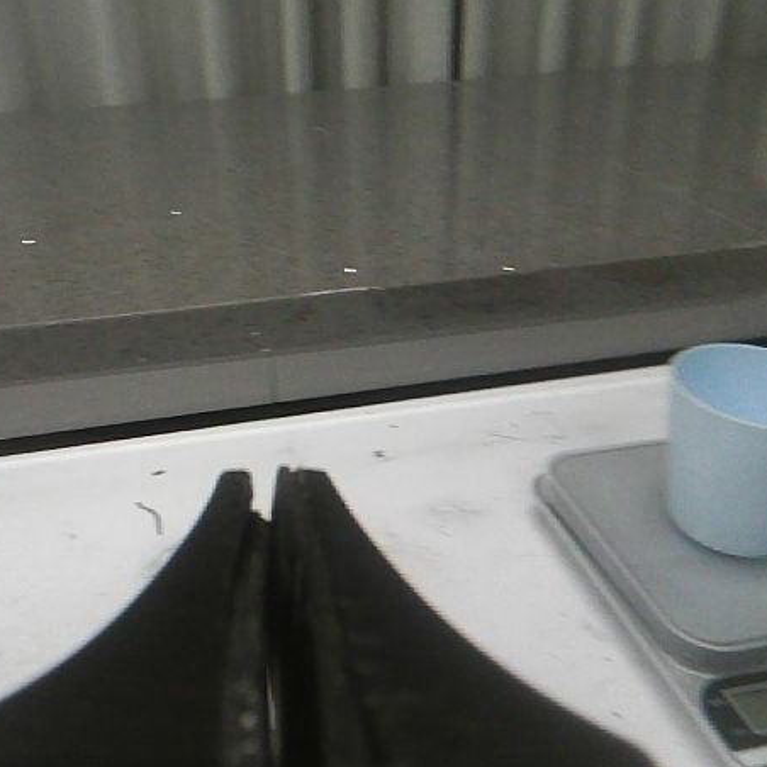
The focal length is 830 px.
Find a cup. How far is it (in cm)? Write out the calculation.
Position in the image: (742, 472)
Edges: (742, 345), (742, 555)
Span in the image = 555 - 345 = 210 px
Actual span ≈ 10.3 cm
Distance = focal length * actual span / span in the image = 830 * 10.3 / 210 = 40.7 cm
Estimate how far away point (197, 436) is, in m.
0.582
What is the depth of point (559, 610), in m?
0.429
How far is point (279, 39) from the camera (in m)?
1.087
